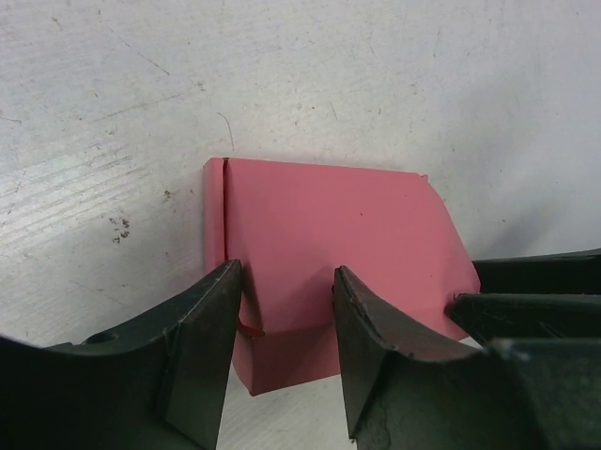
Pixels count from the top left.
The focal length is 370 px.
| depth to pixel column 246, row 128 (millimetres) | 197 |
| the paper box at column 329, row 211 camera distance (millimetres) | 179 |
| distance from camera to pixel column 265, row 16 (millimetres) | 202 |
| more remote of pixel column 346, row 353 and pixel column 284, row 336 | pixel column 284, row 336 |
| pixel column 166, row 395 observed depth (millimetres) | 71 |
